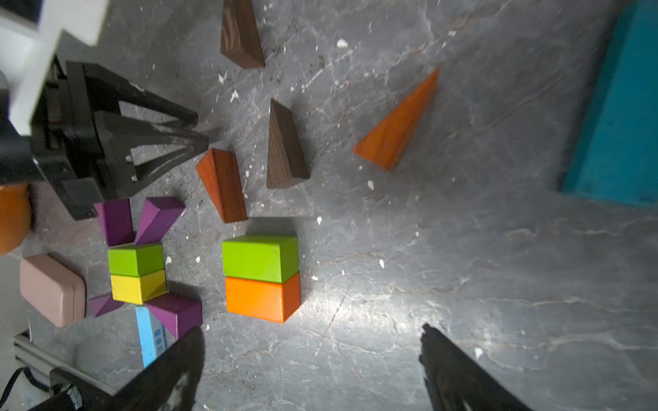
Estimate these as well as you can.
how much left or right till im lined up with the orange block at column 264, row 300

4.4 cm to the left or so.

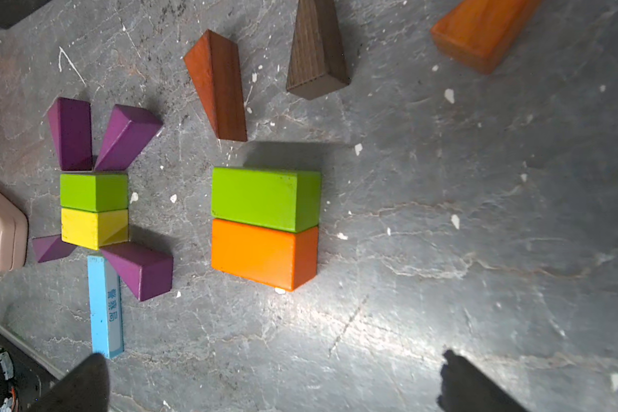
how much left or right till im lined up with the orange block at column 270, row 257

0.7 cm to the left or so.

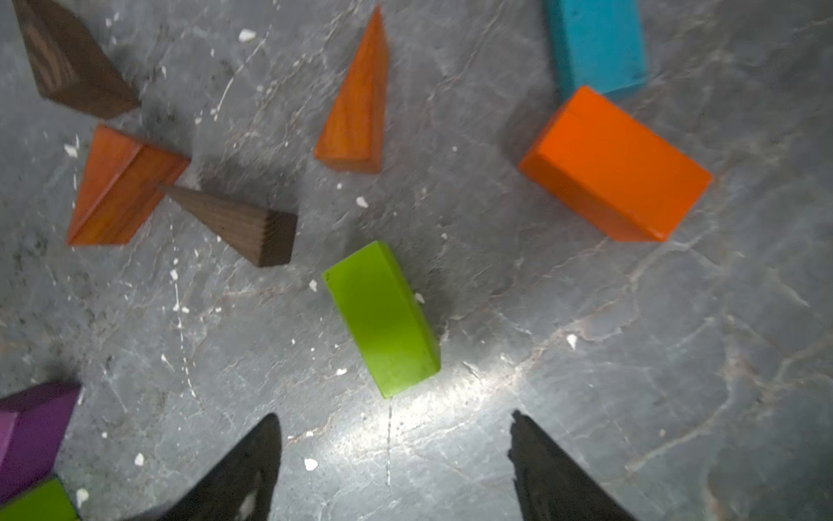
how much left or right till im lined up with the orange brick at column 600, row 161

7.8 cm to the right or so.

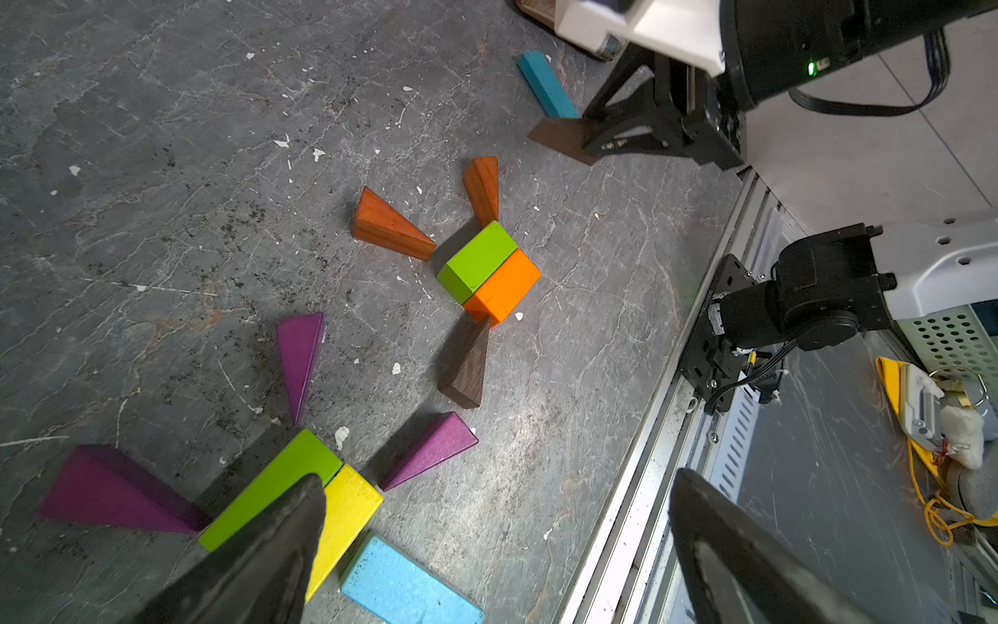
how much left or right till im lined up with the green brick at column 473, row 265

1.8 cm to the left or so.

